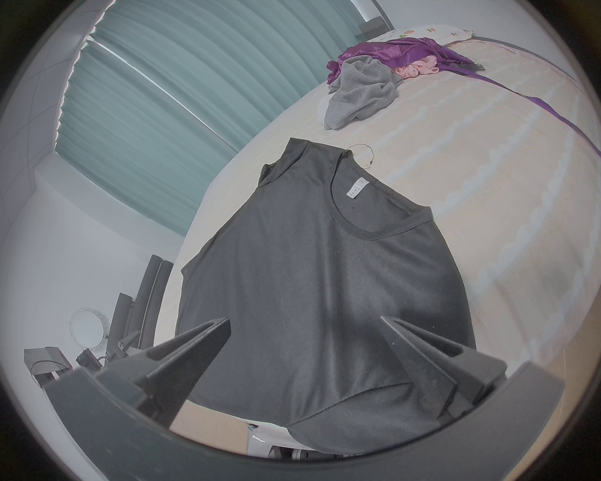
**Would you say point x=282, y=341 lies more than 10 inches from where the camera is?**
nope

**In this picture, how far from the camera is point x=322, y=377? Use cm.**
Roughly 12.1 centimeters from the viewpoint.

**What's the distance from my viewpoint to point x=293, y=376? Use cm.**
Roughly 13.9 centimeters from the viewpoint.

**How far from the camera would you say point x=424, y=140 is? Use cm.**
I'd estimate 17.0 centimeters.

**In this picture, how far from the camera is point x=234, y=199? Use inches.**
The depth is 20.9 inches.

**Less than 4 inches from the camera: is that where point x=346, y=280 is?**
nope

